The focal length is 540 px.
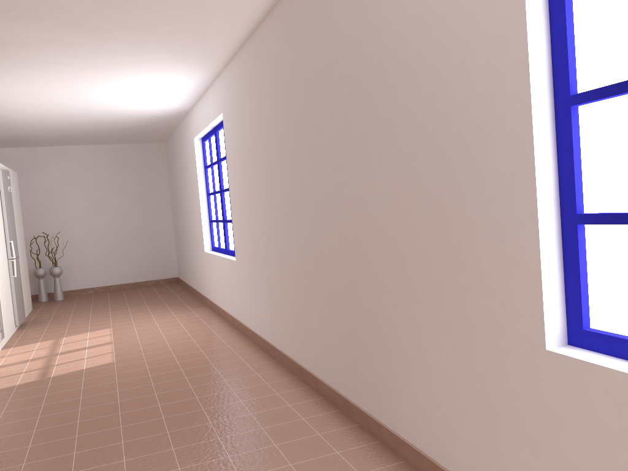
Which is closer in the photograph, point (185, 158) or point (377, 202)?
point (377, 202)

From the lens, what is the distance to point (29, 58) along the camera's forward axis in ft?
13.8

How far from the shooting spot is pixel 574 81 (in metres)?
1.55

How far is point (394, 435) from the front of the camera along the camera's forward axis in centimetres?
254

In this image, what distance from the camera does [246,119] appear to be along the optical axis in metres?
4.45

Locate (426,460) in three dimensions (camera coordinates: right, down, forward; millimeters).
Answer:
(473, 945, 2286)

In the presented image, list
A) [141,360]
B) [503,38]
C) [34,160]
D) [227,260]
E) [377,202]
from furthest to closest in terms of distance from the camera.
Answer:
[34,160], [227,260], [141,360], [377,202], [503,38]

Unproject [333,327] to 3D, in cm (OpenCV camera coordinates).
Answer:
(11, 53, 314)

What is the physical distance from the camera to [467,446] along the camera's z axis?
2020 mm

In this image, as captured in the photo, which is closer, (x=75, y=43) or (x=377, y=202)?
(x=377, y=202)

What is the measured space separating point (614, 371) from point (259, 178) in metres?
3.20

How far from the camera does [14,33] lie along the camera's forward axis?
364cm

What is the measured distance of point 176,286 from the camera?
30.1 ft

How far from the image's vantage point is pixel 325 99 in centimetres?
292

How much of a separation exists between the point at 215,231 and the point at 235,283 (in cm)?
170

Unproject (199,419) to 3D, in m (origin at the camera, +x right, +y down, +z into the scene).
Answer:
(-0.67, 1.07, 3.18)

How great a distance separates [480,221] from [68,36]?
10.8 feet

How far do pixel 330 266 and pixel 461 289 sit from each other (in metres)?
1.21

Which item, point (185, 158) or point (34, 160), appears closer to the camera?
point (185, 158)

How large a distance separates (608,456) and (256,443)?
1.79 m

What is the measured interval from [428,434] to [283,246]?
189 centimetres

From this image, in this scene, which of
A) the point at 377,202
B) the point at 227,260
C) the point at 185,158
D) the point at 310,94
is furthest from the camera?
the point at 185,158

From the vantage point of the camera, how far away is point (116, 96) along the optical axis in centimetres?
574
